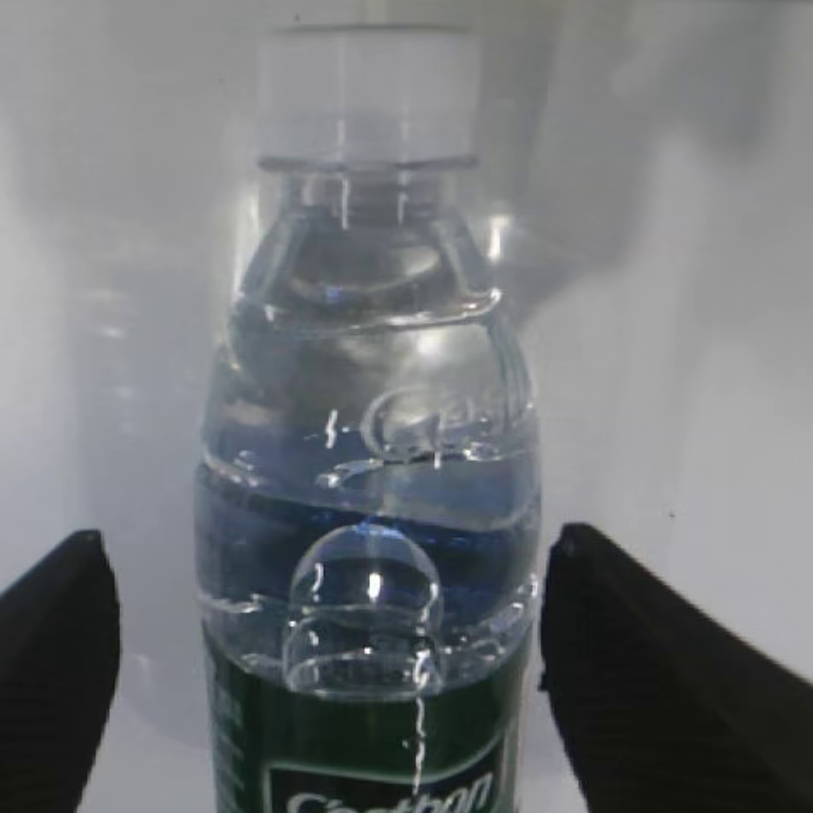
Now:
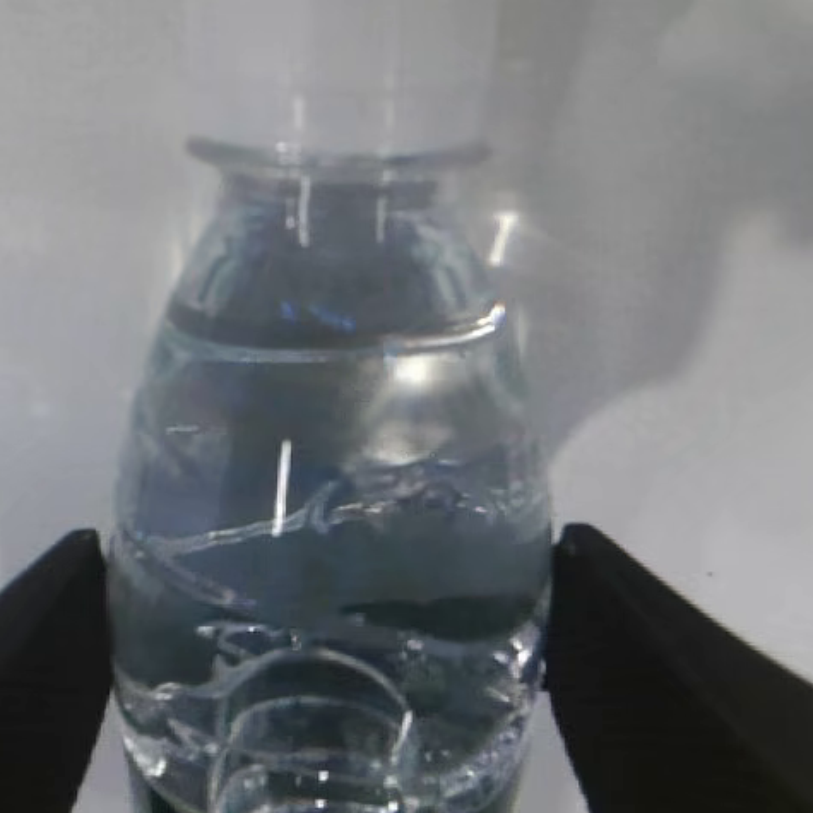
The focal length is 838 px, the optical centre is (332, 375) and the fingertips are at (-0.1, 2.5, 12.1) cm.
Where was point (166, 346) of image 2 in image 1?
[236, 327]
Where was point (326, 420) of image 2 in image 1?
[364, 382]
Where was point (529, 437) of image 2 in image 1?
[523, 396]
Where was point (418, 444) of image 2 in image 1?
[435, 402]
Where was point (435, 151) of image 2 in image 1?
[439, 158]
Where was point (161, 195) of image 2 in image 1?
[235, 201]
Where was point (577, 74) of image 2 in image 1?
[548, 99]
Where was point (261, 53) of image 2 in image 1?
[312, 88]
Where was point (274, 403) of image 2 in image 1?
[323, 370]
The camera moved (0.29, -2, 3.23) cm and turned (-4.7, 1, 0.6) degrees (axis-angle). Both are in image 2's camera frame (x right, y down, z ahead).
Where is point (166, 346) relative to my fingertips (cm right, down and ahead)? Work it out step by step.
Same point in image 1: (236, 327)
Lens distortion: small
Without the rotation = (236, 327) rotated by (4.7, -1, -0.6) degrees = (219, 258)
Parallax in y = 258 − 346 = -88 px
Pixels from centre = 258 − 375 = -117 px
Depth = (focal length × move down − pixels from centre × move ahead) ÷ parallax = (838 × (-2) − (-117) × 3.23) ÷ (-88) = (-1676 − (-377.91)) ÷ (-88) = -1298.09 ÷ (-88) = 14.8 cm
Right of the camera = (x − centre x) × depth ÷ focal length = (166 − 332) × 14.8 ÷ 838 = -2.9 cm
Down from the camera = (y − centre y) × depth ÷ focal length = (346 − 375) × 14.8 ÷ 838 = -0.5 cm
From the fingertips = (right, down, depth) − fingertips = (-2.9, -0.5, 14.8) − (-0.1, 2.5, 12.1) = (-2.8, -3.0, 2.7) cm
Between the fingers? no
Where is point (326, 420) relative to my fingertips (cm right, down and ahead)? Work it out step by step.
Same point in image 1: (364, 382)
Lens distortion: small
Without the rotation = (364, 382) rotated by (4.7, -1, -0.6) degrees = (349, 313)
Parallax in y = 313 − 420 = -107 px
Pixels from centre = 313 − 375 = -62 px
Depth = (focal length × move down − pixels from centre × move ahead) ÷ parallax = (838 × (-2) − (-62) × 3.23) ÷ (-107) = (-1676 − (-200.26)) ÷ (-107) = -1475.74 ÷ (-107) = 13.8 cm
Right of the camera = (x − centre x) × depth ÷ focal length = (326 − 332) × 13.8 ÷ 838 = -0.1 cm
Down from the camera = (y − centre y) × depth ÷ focal length = (420 − 375) × 13.8 ÷ 838 = 0.7 cm
From the fingertips = (right, down, depth) − fingertips = (-0.1, 0.7, 13.8) − (-0.1, 2.5, 12.1) = (0.0, -1.8, 1.7) cm
Between the fingers? no
